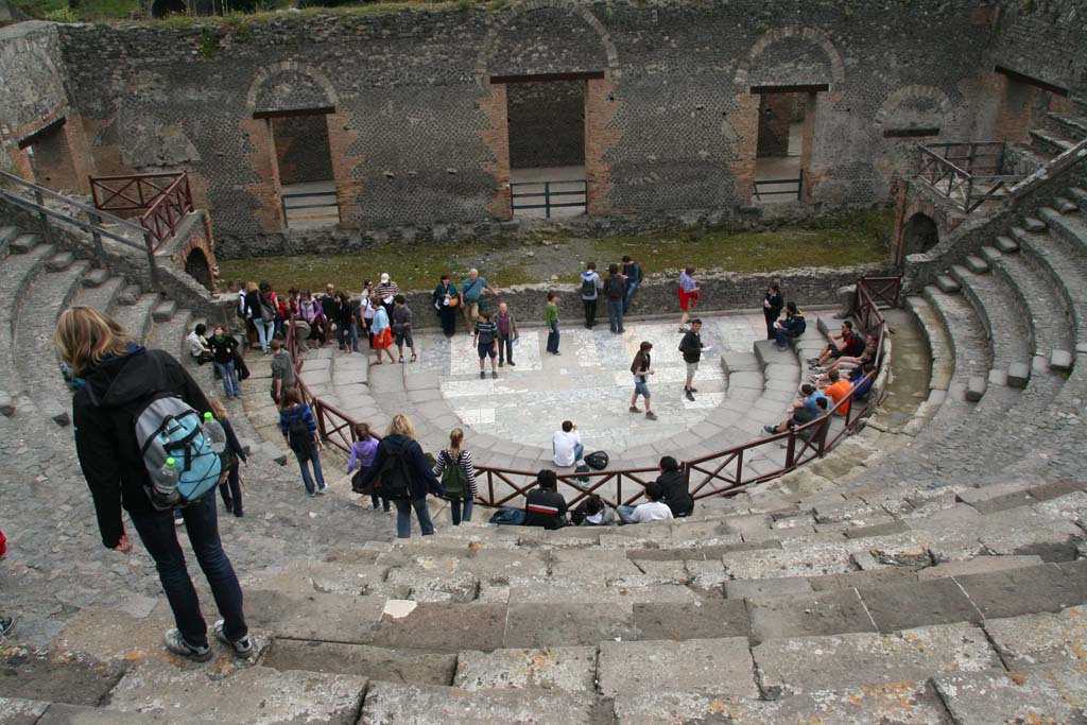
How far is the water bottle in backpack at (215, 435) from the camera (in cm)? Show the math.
Edges: (206, 412), (223, 453)
True size ~ 20.2 cm
Size in pixels = sqrt((223 - 206)**2 + (453 - 412)**2) = 44 px
Focal length ~ 920 px
Distance from the camera = focal length * true size / size in pixels = 920 * 20.2 / 44 = 422.4 cm
